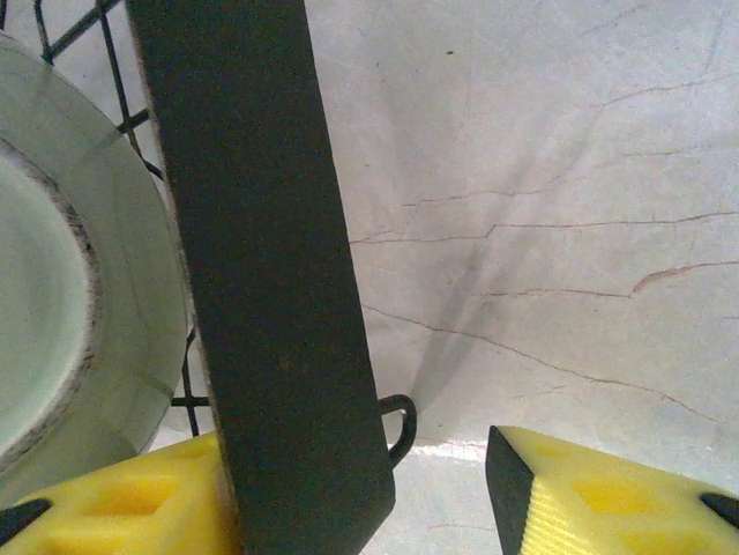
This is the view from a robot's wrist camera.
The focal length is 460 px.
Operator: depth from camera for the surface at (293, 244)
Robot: Along the camera's viewing axis, the surface at (293, 244) is 86mm out.
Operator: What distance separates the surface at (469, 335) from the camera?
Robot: Measured from the camera, the surface at (469, 335) is 121mm away.
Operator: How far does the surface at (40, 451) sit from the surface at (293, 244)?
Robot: distance from the surface at (293, 244) to the surface at (40, 451) is roughly 56mm
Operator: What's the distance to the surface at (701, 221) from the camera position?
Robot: The depth at the surface at (701, 221) is 91mm.
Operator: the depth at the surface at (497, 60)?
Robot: The surface at (497, 60) appears at a camera distance of 106mm.
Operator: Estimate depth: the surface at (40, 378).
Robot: The distance between the camera and the surface at (40, 378) comes out to 78mm.
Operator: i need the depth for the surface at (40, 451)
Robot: The camera sees the surface at (40, 451) at a depth of 77mm.
